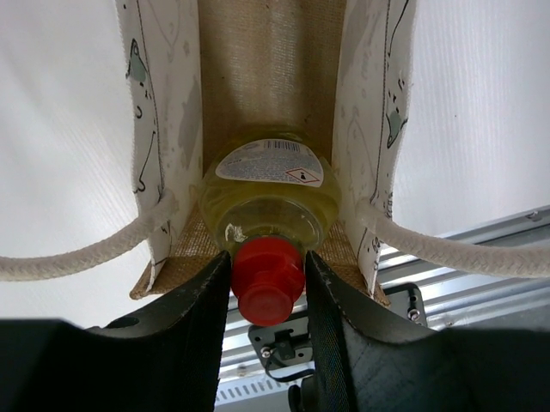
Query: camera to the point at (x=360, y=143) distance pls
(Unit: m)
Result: 0.201m.
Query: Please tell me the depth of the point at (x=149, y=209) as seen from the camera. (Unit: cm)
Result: 16.3cm.
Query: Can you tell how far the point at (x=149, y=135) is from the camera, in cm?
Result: 15.7cm.
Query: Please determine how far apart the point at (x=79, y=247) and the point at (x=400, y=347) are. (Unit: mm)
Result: 380mm.
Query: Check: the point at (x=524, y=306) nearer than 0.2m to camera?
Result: No.
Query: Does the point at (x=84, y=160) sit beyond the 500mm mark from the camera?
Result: No.
